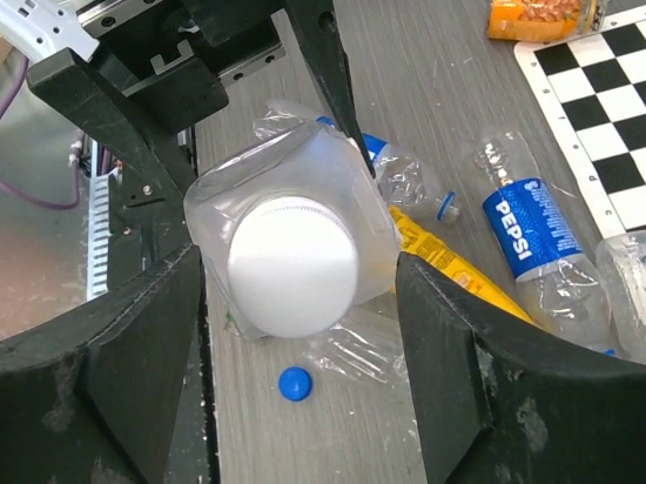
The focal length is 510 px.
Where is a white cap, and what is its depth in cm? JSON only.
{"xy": [294, 251], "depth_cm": 14.7}
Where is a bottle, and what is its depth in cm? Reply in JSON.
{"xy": [560, 290], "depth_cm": 41.2}
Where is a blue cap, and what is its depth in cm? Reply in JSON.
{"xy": [294, 378], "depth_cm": 46.6}
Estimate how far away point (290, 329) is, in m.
0.150
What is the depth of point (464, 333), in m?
0.084
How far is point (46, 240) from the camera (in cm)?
60.4
